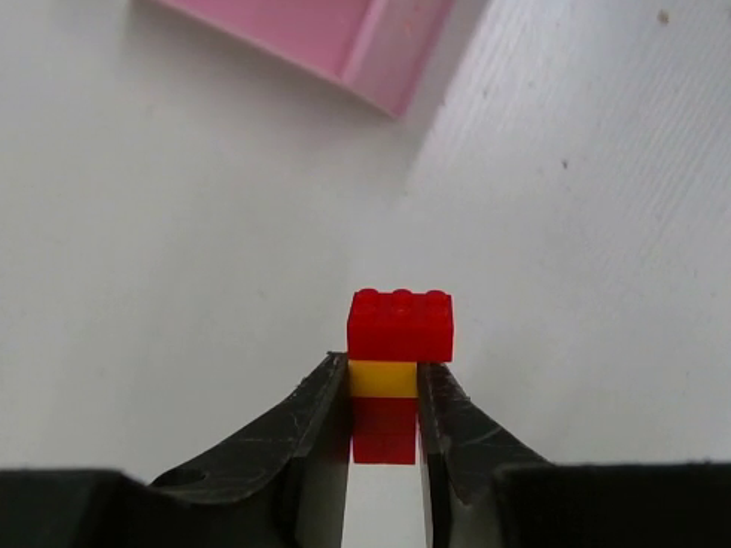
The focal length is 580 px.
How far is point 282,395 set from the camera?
0.311 metres

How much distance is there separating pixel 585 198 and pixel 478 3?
0.100 meters

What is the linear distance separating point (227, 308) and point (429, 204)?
0.403 ft

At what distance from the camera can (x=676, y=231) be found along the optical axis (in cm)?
24.4

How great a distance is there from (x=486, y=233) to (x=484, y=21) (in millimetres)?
94

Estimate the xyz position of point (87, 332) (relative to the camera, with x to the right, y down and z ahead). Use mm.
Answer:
(-161, 34, 347)

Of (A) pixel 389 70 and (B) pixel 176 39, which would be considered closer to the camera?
(A) pixel 389 70

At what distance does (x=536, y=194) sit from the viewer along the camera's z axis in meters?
0.261

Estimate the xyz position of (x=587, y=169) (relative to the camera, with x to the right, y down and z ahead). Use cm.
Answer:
(9.8, -4.6, 25.4)

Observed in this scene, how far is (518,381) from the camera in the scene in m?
0.271

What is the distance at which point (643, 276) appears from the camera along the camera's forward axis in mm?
249

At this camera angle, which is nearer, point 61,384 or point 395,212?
point 395,212

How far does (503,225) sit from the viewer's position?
26.7 centimetres

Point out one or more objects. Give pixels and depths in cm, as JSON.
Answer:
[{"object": "pink bin", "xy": [386, 49], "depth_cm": 22.4}]

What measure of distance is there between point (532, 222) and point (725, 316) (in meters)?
0.093

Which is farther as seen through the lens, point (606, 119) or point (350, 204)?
point (350, 204)

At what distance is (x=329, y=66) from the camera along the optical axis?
0.930 ft

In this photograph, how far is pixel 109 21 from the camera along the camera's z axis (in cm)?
32.4
